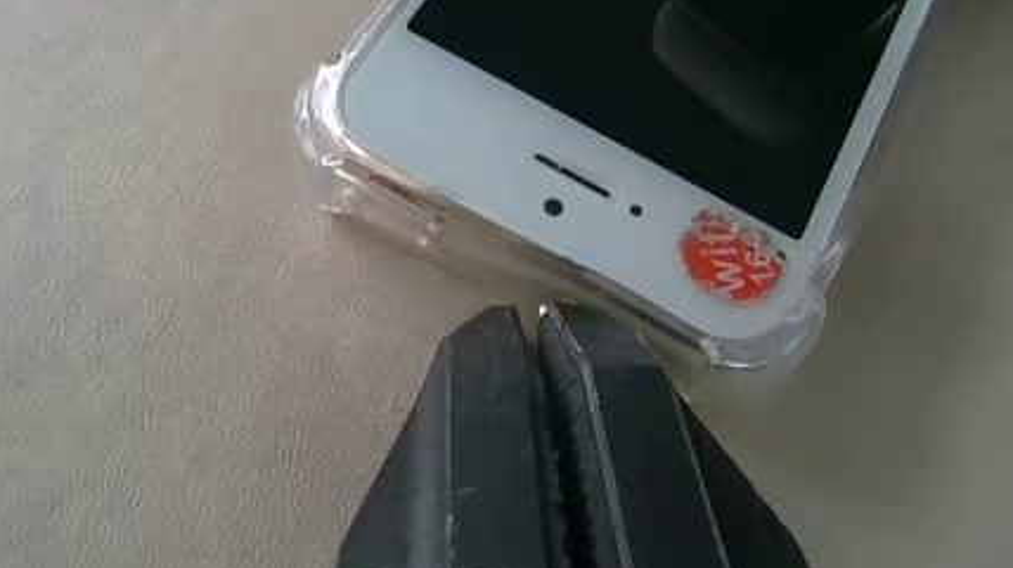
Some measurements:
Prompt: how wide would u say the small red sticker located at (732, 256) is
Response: ~1.2 cm

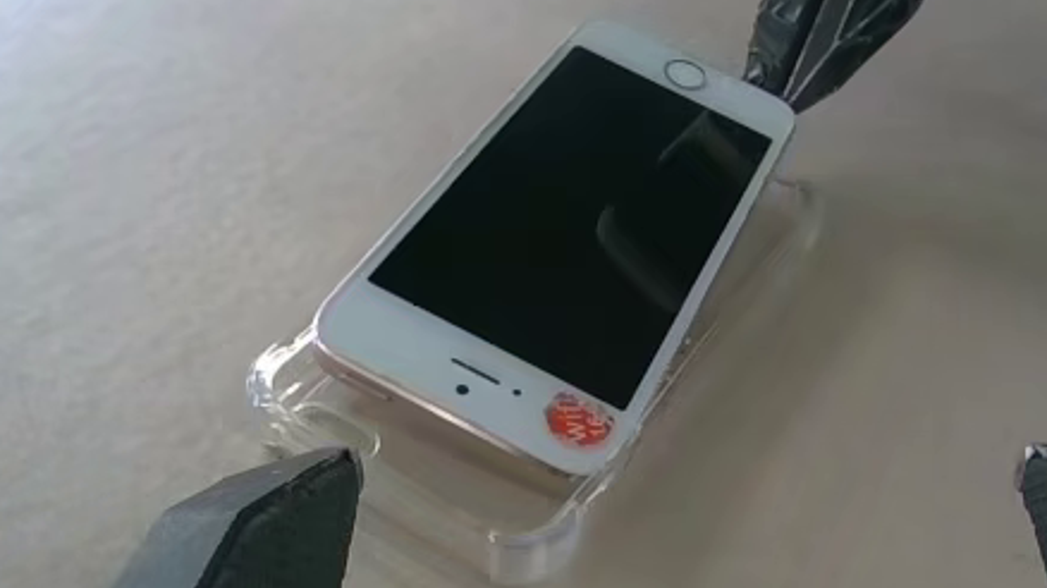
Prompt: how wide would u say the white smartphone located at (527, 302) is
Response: ~5.5 cm

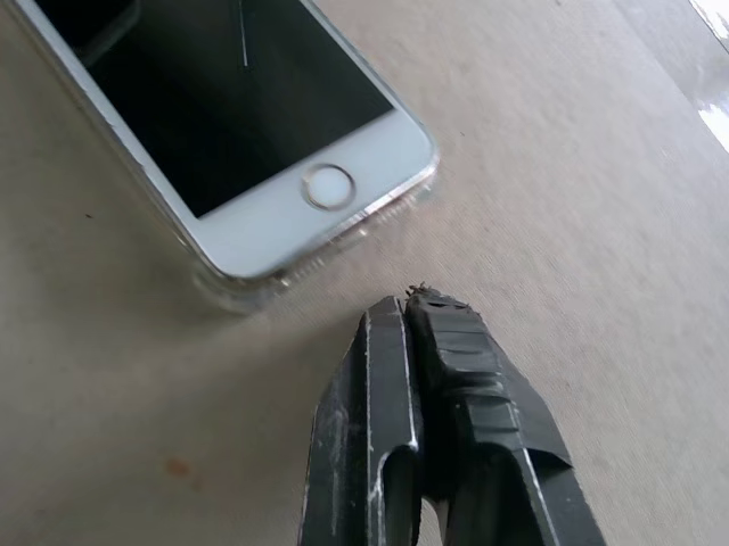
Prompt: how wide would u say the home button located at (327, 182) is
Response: ~1.1 cm

